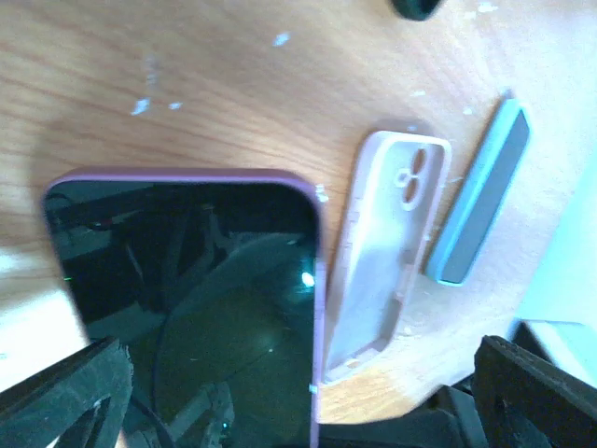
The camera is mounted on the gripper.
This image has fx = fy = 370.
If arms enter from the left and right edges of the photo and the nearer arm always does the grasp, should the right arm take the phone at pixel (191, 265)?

no

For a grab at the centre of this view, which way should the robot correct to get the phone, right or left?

left

